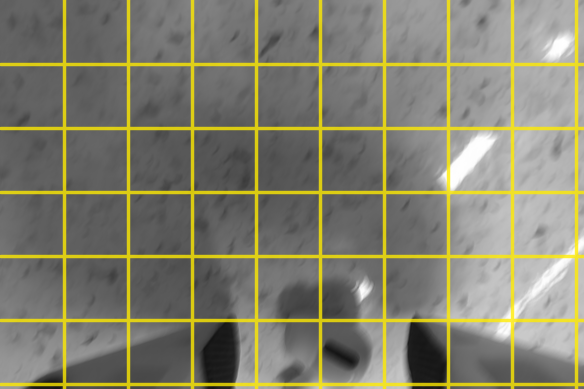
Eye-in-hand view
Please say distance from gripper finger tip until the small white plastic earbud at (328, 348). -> Approximately 0.5 centimetres.
